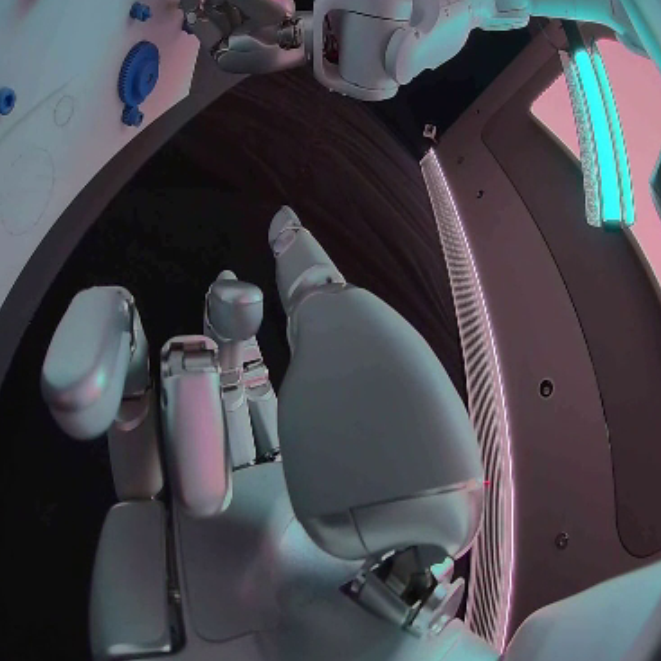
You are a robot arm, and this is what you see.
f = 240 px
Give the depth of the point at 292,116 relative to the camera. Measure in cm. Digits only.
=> 124.7
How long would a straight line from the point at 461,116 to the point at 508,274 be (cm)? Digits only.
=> 226.6
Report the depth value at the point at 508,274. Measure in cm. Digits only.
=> 145.6
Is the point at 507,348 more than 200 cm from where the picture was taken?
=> No.
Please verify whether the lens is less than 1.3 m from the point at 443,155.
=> No.
